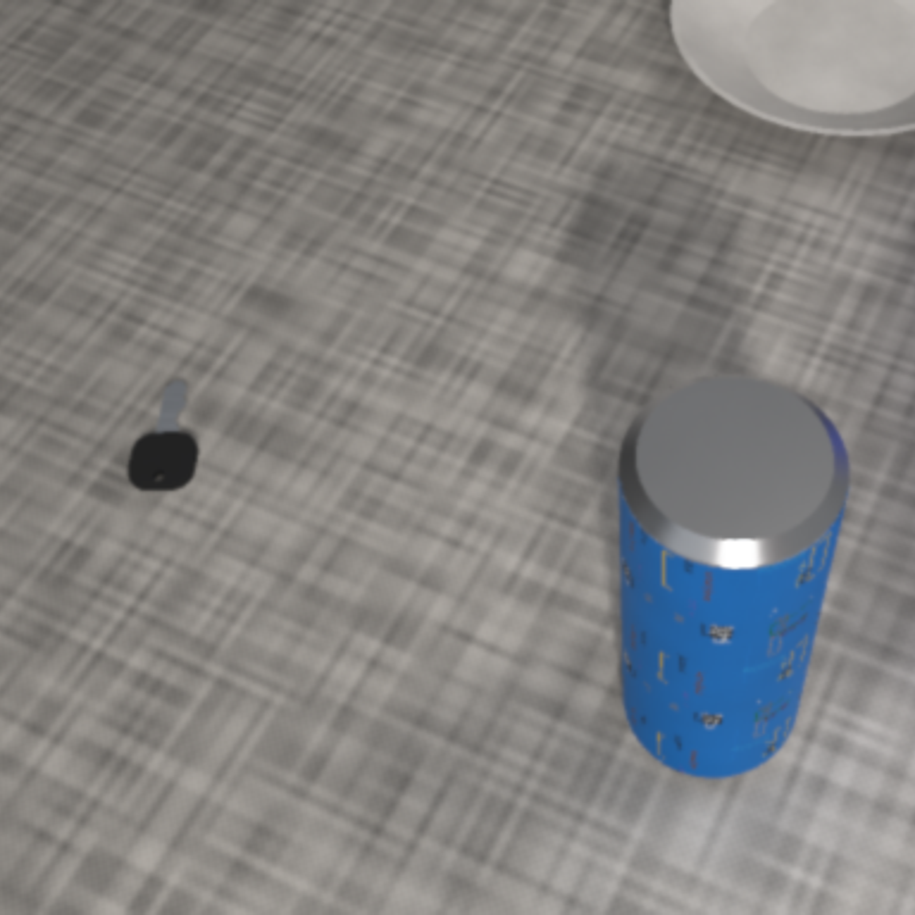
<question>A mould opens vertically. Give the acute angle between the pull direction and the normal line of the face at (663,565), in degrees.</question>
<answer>90</answer>
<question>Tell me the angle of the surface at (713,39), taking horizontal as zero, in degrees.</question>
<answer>32</answer>
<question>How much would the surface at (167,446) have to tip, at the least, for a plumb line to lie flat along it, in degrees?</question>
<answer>90</answer>
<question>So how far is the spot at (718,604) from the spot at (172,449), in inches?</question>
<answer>9.4</answer>
